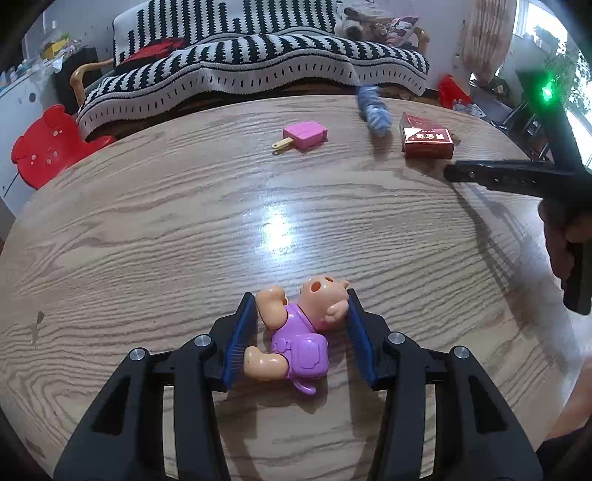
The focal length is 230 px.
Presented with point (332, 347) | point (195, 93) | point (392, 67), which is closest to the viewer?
point (332, 347)

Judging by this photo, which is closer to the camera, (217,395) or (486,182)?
(217,395)

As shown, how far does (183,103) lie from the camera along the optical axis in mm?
658

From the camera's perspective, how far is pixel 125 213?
0.552ft

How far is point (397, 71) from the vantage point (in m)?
0.73

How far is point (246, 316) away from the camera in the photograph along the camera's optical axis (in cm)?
9.7

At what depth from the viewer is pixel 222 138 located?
0.752ft

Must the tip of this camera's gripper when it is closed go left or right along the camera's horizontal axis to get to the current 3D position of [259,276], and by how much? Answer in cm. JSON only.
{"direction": "left", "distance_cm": 2.3}

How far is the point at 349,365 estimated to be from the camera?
110 millimetres

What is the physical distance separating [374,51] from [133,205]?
1029 millimetres

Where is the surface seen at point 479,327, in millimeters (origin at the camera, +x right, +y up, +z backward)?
(131, -63, -115)

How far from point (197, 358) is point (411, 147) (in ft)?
0.83

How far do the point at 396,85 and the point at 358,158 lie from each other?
0.94 meters

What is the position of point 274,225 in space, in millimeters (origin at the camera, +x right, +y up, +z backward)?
(-16, 11, -162)

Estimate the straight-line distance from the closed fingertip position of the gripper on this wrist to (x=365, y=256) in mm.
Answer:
55

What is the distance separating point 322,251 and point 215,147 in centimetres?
16.4

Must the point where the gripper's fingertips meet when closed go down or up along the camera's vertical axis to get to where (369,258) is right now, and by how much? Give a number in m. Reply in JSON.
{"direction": "up", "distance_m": 0.022}

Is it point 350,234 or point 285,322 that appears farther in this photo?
point 350,234

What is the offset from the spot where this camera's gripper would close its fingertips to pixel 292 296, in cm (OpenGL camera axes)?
(-0.3, 0.1, -0.2)

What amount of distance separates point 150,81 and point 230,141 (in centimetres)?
73.8

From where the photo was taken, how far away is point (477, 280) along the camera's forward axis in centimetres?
13.6

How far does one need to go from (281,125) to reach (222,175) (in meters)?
0.11

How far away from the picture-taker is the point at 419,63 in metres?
0.71

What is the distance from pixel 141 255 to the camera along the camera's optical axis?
0.474 feet

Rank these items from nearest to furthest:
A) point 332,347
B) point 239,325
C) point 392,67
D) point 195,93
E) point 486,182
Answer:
point 239,325 < point 332,347 < point 486,182 < point 195,93 < point 392,67

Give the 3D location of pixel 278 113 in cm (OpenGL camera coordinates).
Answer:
(-2.3, 16.4, -26.3)

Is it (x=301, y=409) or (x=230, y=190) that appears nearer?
(x=301, y=409)
